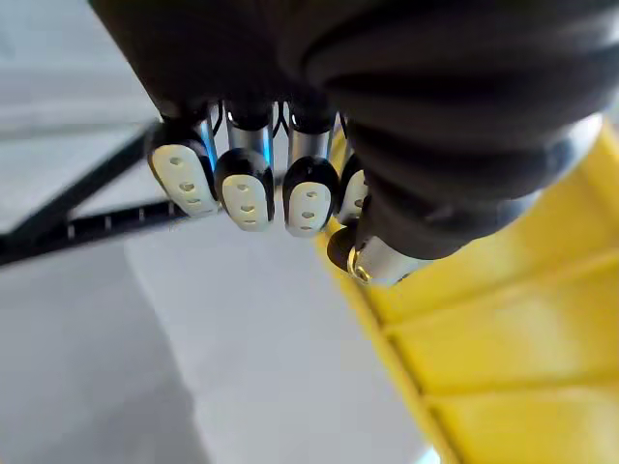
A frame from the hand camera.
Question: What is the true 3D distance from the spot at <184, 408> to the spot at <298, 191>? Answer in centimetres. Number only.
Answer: 74.6

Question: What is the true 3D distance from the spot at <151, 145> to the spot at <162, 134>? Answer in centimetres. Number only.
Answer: 0.5

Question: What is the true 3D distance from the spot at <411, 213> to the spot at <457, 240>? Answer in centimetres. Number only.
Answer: 1.2

